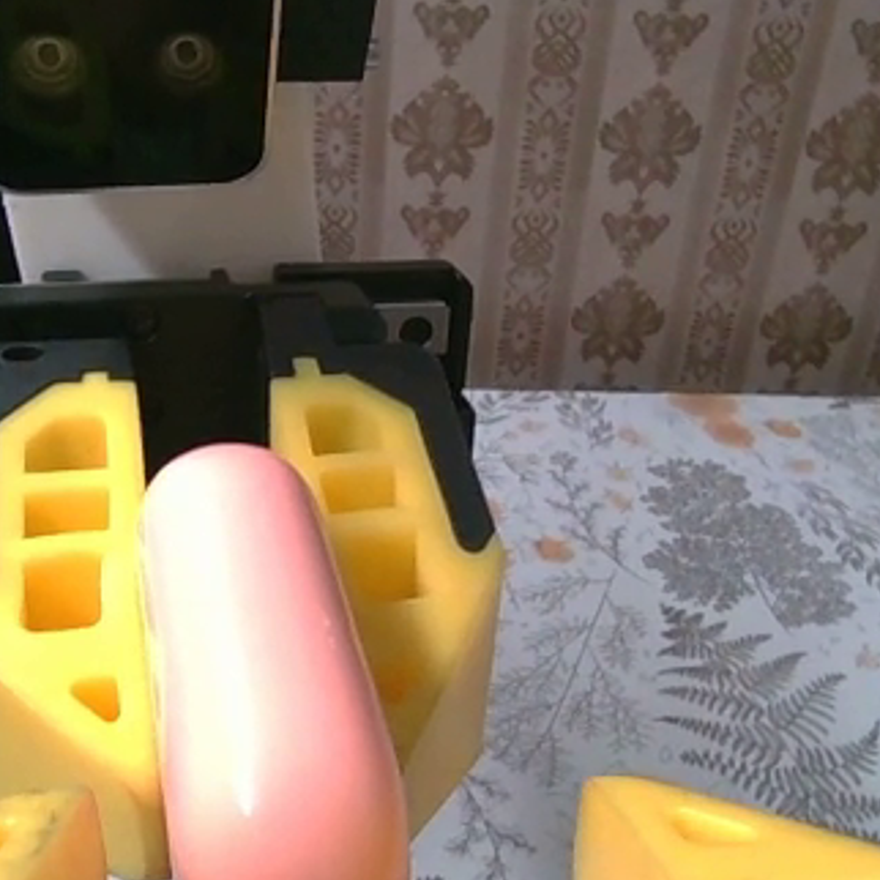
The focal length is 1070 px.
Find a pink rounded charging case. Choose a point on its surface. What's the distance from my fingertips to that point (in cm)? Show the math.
Where the fingertips would meet: pixel (341, 832), depth ≈ 9.3 cm
Pink rounded charging case: pixel (280, 766), depth ≈ 9.0 cm
Ahead = object depth - fingertip depth = 9.0 - 9.3 = -0.3 cm
Right of the fingertips ≈ -0.5 cm
Down from the fingertips ≈ -0.7 cm
Distance = sqrt(ahead^2 + right^2 + down^2) = sqrt((-0.3)^2 + (-0.5)^2 + (-0.7)^2) = 0.9 cm
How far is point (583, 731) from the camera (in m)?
0.470
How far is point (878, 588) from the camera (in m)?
0.561
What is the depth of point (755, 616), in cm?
53.9
